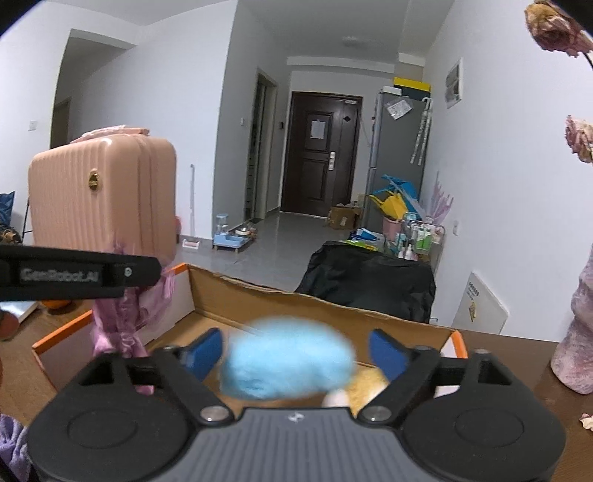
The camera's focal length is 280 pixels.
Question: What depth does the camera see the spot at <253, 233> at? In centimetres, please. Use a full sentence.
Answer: The spot at <253, 233> lies at roughly 303 centimetres from the camera.

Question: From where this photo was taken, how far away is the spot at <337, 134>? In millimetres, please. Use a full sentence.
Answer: The depth of the spot at <337, 134> is 4048 millimetres.

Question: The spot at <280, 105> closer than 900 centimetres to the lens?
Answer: Yep

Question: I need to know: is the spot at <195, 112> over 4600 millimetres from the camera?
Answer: Nope

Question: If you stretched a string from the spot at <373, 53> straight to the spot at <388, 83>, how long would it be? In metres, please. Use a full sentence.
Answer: The Euclidean distance from the spot at <373, 53> to the spot at <388, 83> measures 0.67 metres.

